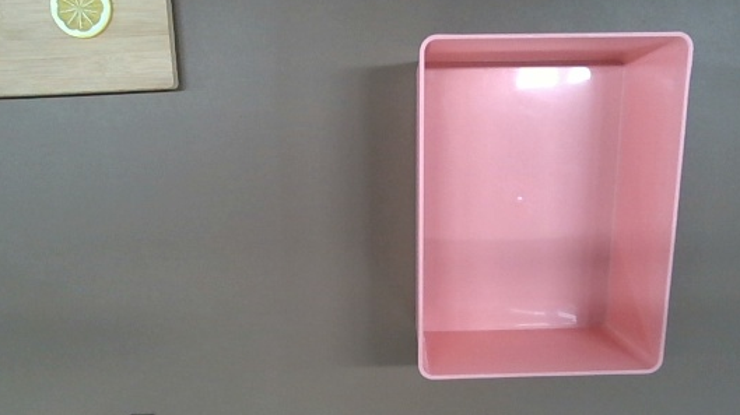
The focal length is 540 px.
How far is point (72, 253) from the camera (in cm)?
60.4
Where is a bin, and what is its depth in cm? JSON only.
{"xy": [544, 206], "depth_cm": 60.0}
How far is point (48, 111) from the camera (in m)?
0.574
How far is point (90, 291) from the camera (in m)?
0.612
